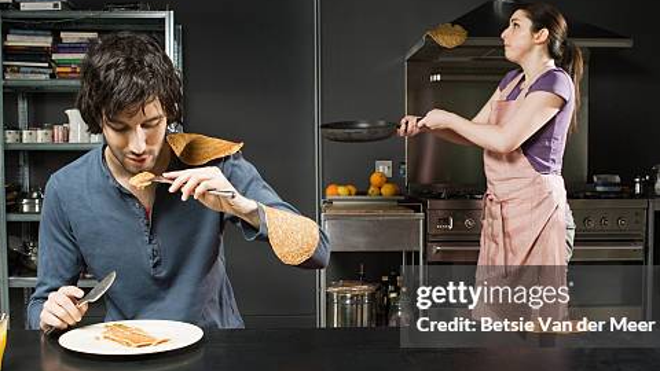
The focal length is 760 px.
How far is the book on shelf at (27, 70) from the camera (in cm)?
450.8
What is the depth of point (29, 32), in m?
4.50
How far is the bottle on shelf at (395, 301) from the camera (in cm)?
406.6
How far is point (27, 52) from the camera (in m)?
4.52
